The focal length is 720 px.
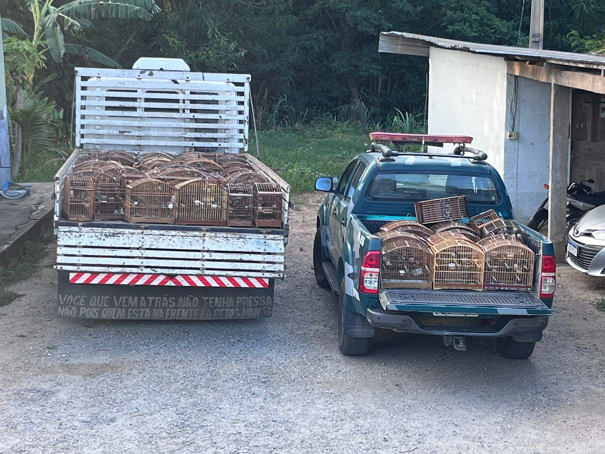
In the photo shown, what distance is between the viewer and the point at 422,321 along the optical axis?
5.80m

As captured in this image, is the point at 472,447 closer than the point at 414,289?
Yes

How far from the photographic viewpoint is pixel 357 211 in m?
7.00

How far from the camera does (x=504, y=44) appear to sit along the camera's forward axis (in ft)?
88.9

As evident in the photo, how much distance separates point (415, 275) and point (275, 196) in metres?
1.65

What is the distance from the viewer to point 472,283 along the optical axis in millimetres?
6008

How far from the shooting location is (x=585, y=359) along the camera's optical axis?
6543mm

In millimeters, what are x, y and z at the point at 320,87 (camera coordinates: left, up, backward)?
(-746, 5681, -29391)

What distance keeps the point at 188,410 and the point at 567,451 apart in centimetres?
262

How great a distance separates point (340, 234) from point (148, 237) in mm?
1915

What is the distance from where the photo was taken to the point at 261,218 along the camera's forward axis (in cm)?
693

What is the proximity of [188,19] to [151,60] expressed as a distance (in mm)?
13641

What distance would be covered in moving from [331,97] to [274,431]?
84.6ft

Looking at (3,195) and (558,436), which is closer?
(558,436)

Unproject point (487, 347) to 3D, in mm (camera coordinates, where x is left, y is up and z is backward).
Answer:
(-1750, -1141, -6848)

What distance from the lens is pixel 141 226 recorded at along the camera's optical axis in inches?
258

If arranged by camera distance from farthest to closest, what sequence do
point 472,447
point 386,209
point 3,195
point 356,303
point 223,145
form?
point 3,195
point 223,145
point 386,209
point 356,303
point 472,447

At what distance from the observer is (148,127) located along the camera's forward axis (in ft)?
34.9

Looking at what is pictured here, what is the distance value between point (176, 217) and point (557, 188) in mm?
5735

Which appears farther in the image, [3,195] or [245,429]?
[3,195]

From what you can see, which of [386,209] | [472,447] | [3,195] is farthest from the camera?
[3,195]

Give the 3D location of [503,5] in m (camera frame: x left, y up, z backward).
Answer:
(-7.83, 8.61, -28.12)

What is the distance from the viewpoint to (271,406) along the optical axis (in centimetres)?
534
